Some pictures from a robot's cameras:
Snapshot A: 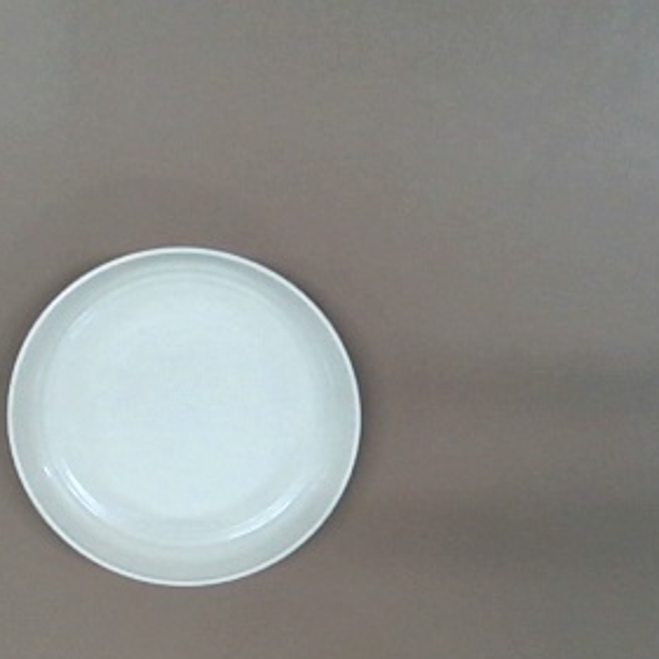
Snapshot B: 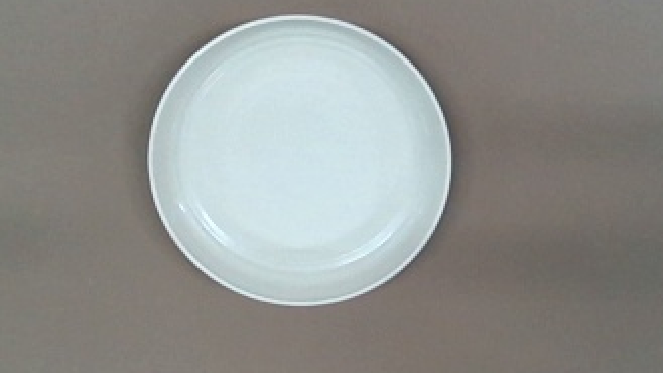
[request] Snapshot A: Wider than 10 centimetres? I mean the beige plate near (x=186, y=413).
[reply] Yes.
